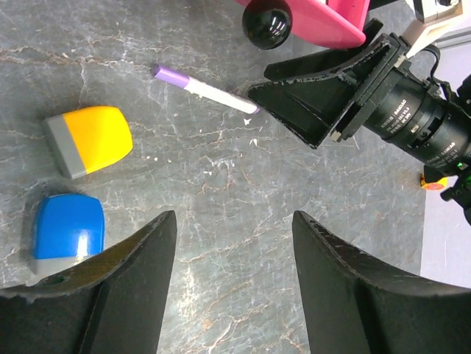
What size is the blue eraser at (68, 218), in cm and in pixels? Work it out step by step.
Actual span ≈ 4.2 cm
Opposite edges: (68, 194), (68, 257)
Span in the image = 257 - 194 = 63 px
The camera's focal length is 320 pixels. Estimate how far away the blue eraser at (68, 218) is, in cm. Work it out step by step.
Distance = focal length · actual span / span in the image = 320 · 4.2 / 63 = 21.3 cm
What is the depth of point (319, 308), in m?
0.102
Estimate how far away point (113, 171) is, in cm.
25.4
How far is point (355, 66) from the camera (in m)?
0.238
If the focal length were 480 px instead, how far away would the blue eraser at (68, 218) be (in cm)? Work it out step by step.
Distance = focal length · actual span / span in the image = 480 · 4.2 / 63 = 32.0 cm
